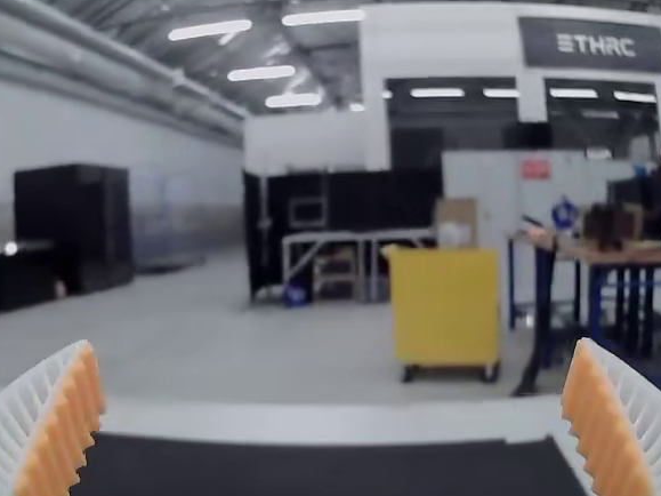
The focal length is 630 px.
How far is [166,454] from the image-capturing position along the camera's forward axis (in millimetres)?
885

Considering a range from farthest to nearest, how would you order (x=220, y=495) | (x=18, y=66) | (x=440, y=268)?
(x=18, y=66)
(x=440, y=268)
(x=220, y=495)

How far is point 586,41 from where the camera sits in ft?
20.556

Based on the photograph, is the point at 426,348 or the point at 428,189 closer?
the point at 426,348

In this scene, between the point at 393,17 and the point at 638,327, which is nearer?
the point at 638,327

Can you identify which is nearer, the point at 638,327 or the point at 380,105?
the point at 638,327

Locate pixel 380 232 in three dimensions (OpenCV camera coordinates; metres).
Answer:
(0.535, -0.165, 6.739)

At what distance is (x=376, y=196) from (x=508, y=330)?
88.85 inches

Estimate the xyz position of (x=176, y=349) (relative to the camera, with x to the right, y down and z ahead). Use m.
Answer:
(-1.204, 0.787, 4.758)

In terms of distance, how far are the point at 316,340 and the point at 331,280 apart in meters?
1.744

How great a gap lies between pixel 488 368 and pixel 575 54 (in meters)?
4.311

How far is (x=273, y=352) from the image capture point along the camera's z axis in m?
4.648

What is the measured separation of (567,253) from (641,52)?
4.410 metres

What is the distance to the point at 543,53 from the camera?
21.177 feet

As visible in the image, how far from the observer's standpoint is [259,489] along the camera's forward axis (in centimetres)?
76.2

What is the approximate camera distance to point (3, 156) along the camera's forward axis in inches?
238.07

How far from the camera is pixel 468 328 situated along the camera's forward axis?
3.757m

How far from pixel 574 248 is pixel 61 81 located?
6.426 meters

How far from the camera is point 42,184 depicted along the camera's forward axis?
641.3 cm

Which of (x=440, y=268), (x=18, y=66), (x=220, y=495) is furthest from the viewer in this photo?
(x=18, y=66)

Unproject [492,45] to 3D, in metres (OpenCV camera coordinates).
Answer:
(1.867, -2.346, 6.699)

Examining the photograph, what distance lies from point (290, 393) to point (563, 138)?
446.2 centimetres

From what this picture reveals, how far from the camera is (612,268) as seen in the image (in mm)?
2715
